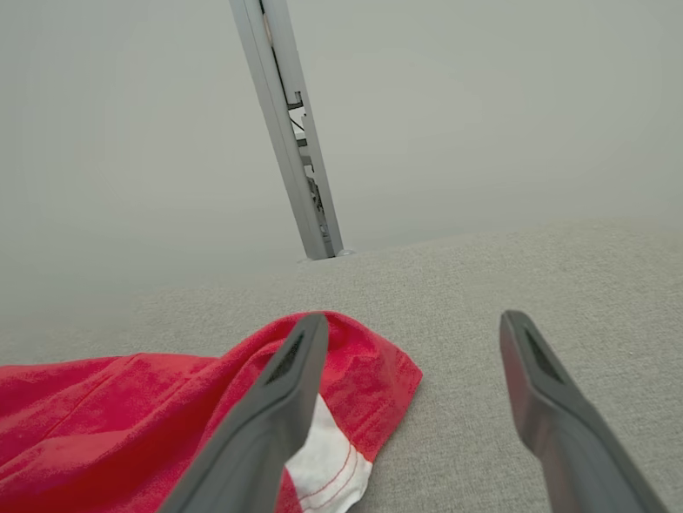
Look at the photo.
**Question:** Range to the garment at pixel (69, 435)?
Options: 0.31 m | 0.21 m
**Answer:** 0.21 m

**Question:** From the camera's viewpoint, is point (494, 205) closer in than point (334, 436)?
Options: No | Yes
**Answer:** No

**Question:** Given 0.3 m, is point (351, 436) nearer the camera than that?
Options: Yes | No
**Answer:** Yes

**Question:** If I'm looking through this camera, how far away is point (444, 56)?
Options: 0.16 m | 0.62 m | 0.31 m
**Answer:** 0.62 m

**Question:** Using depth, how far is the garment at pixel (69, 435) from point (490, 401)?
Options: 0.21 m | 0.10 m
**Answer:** 0.21 m

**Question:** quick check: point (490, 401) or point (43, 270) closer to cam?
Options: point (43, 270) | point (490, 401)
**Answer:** point (490, 401)

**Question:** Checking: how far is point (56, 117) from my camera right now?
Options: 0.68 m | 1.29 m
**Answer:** 0.68 m

